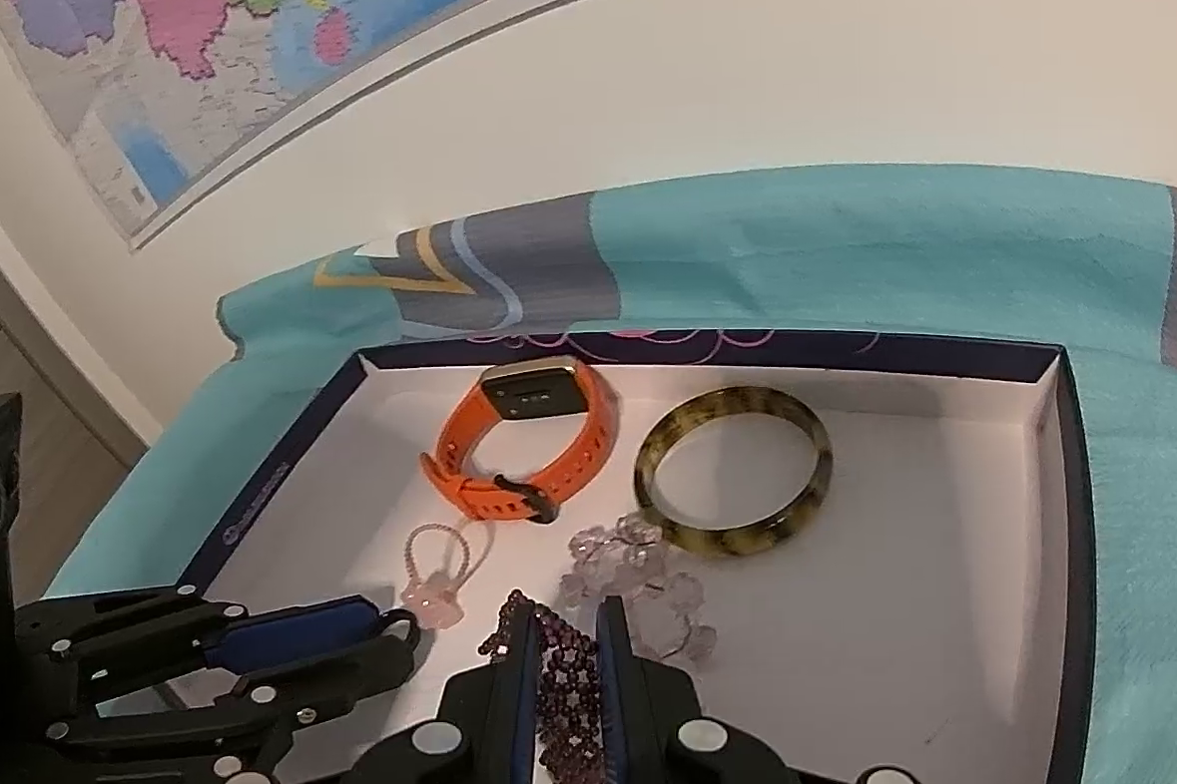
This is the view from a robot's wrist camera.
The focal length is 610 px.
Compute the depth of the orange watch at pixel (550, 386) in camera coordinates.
0.224 meters
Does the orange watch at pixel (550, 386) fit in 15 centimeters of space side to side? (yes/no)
yes
